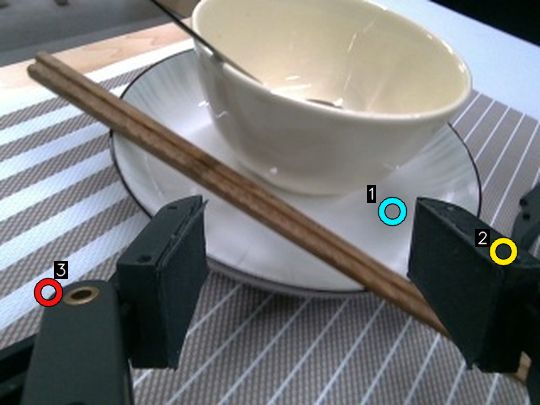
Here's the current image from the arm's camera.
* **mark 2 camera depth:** 62 mm
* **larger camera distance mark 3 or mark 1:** mark 1
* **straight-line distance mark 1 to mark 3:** 156 mm
